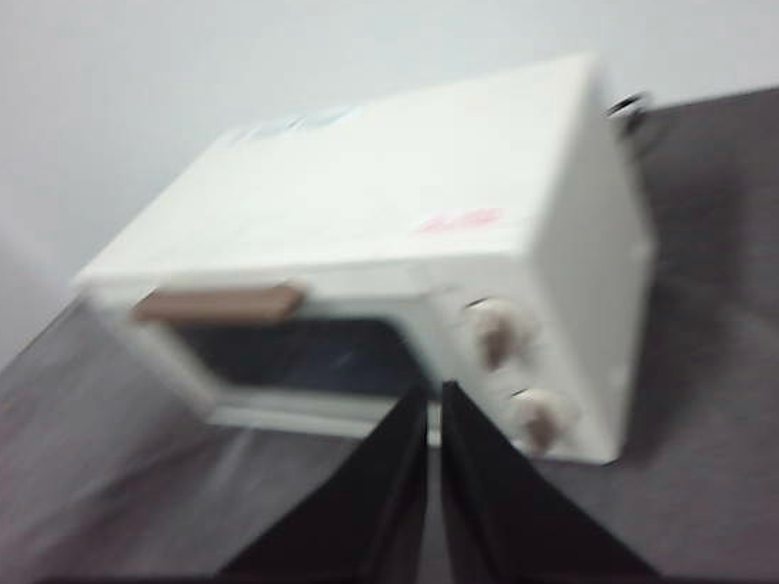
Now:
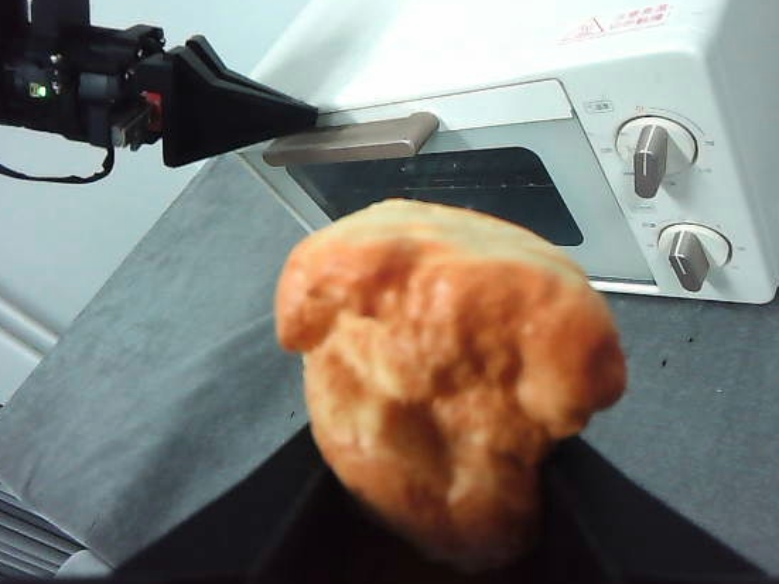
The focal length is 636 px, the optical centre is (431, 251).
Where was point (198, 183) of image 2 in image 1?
[63, 321]
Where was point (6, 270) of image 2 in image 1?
out of view
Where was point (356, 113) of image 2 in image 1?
[225, 281]
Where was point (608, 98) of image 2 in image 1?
[454, 282]
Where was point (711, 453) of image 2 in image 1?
out of view
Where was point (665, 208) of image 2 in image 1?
[511, 377]
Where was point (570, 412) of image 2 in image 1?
moved
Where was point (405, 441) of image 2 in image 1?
moved
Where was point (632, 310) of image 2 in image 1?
hidden
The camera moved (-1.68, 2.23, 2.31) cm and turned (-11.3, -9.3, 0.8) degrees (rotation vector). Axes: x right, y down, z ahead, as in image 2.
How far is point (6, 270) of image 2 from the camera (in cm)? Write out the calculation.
Match in image 1: out of view, so can't triangulate
Depth by eye: about 117.0 cm
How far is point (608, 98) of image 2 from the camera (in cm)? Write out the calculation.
Match in image 1: (454, 282)
Lens distortion: small
Corrected for the turn = (454, 282) rotated by (11.3, 9.3, -0.8) degrees = (560, 154)
Disparity in y = 154 - 98 = 56 px
Pixels from centre = 154 - 251 = -97 px
Depth = (focal length * move down - pixels from centre * move ahead) / disparity = (636 * 2.23 - (-97) * 2.31) / 56 = (1418.28 - (-224.07)) / 56 = 1642.35 / 56 = 29.3 cm
